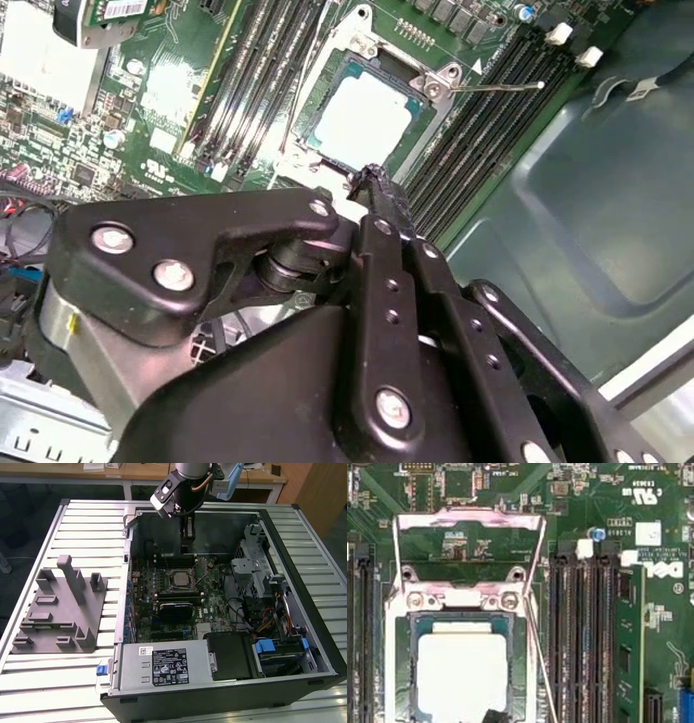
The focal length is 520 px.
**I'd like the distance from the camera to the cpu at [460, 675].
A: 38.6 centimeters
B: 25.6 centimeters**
B: 25.6 centimeters

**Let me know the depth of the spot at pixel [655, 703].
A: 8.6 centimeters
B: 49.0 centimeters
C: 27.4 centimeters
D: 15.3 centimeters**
C: 27.4 centimeters

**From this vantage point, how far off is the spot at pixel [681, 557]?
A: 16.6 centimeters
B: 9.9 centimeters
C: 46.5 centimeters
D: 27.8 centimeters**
D: 27.8 centimeters

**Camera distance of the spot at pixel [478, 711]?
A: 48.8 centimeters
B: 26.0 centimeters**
B: 26.0 centimeters

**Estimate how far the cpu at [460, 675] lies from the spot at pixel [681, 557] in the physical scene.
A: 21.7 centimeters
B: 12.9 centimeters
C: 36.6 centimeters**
B: 12.9 centimeters

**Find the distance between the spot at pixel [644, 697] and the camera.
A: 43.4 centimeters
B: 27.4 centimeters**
B: 27.4 centimeters

